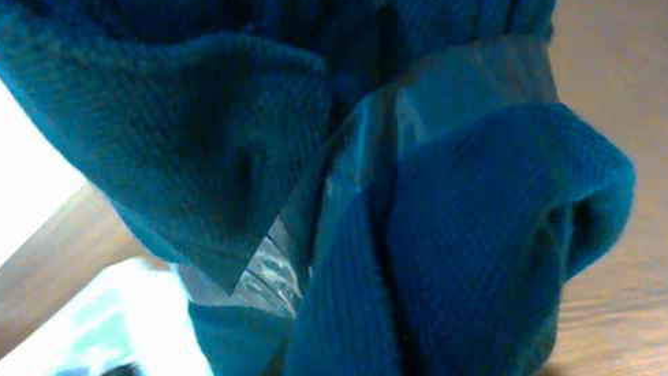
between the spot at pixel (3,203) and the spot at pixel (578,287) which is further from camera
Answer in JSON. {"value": "spot at pixel (3,203)"}
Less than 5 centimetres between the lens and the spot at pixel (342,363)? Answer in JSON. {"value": false}
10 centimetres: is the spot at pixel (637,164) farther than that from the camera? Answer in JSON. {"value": true}
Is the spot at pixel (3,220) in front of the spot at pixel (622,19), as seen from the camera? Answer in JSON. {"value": false}
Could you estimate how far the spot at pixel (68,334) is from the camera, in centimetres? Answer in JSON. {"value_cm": 52.6}
